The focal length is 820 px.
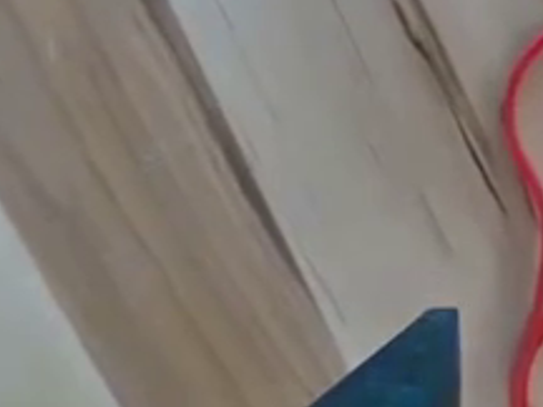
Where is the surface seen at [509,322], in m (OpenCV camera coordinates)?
(0.041, 0.021, 0.137)

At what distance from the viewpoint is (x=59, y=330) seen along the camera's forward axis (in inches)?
6.39

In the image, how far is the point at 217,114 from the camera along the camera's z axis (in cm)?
14.0

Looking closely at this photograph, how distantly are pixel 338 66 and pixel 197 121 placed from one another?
0.025 metres

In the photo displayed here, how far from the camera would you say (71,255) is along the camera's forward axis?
15.7 cm

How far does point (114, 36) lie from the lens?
0.141 m

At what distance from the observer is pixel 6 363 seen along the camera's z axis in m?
0.168

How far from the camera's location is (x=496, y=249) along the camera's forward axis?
134 mm

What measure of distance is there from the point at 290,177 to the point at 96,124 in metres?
0.033

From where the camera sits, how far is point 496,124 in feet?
0.418

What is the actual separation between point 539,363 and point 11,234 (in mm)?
95

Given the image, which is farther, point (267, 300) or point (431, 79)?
point (267, 300)

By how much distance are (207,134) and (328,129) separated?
0.066 ft

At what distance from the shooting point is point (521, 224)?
131 mm

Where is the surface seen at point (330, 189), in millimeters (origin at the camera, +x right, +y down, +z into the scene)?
(10, -2, 139)

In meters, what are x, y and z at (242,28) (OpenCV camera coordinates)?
(-0.004, -0.028, 0.135)

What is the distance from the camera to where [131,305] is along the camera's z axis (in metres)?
0.156

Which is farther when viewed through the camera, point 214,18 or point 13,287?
point 13,287
